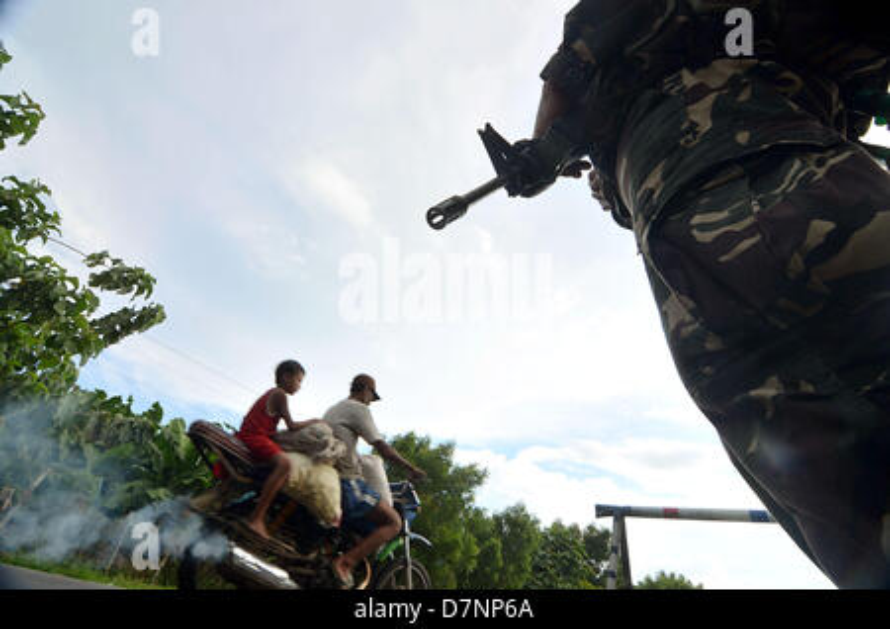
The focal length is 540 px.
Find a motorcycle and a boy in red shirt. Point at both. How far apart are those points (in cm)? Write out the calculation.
Motorcycle: pixel (287, 533), depth ≈ 391.1 cm
Boy in red shirt: pixel (264, 434), depth ≈ 379.0 cm
Offset across the image ≈ 75.4 cm
Depth offset = 391.1 - 379.0 = 12.1 cm
Straight-line distance = √(offset across the image² + depth offset²) = √(75.4² + 12.1²) = 76.4 cm
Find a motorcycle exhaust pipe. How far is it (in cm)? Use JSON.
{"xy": [256, 570], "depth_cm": 330.0}
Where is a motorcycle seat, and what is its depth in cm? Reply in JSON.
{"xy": [226, 451], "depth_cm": 346.4}
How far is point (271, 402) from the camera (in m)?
3.869
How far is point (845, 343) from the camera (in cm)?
133.9
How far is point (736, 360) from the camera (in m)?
1.459
